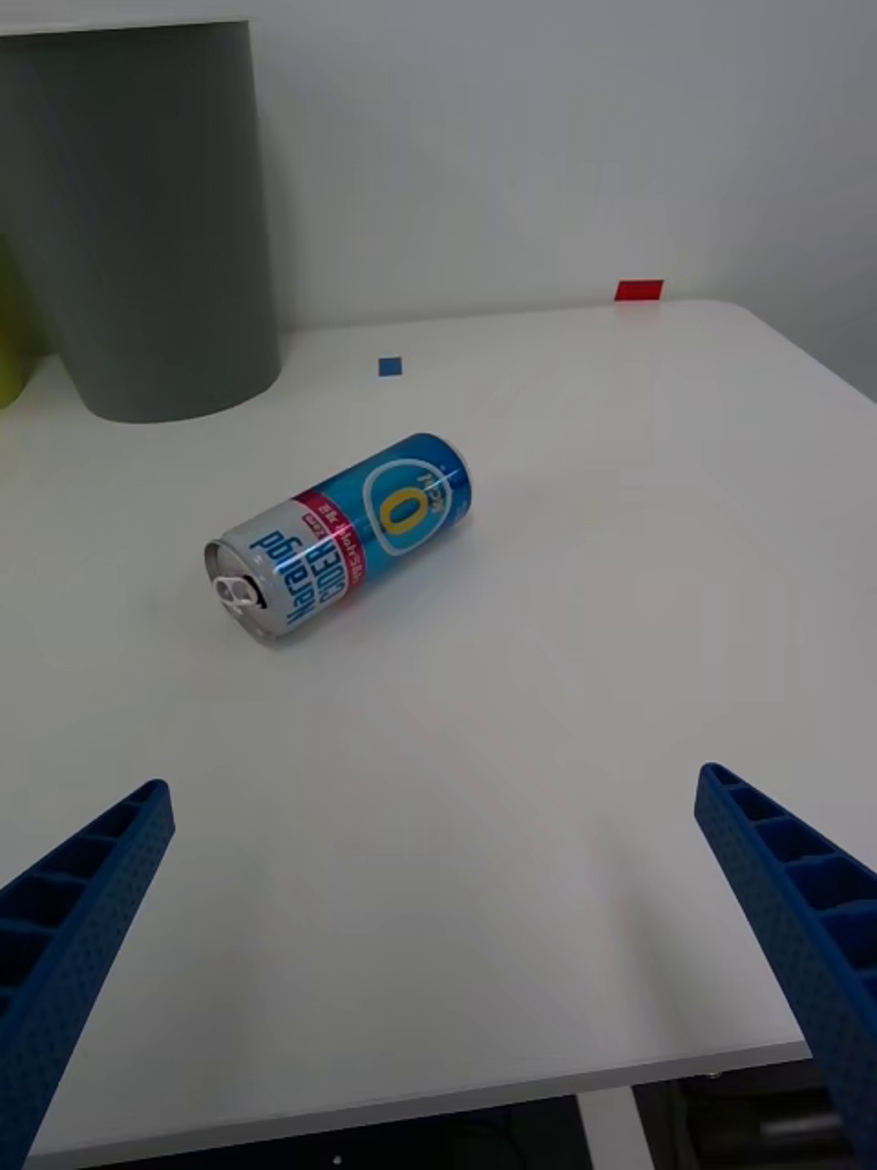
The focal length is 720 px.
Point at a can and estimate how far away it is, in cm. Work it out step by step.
Location: (346, 531)
Endpoints: (221, 602), (466, 475)
Size in pixels = √((466 - 221)² + (602 - 475)²) = 276 px
Physical size ≈ 13.6 cm
Distance from the camera = focal length × physical size / size in pixels = 720 × 13.6 / 276 = 35.5 cm
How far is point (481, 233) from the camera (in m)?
0.628
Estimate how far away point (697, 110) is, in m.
0.583
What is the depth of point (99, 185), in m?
0.412
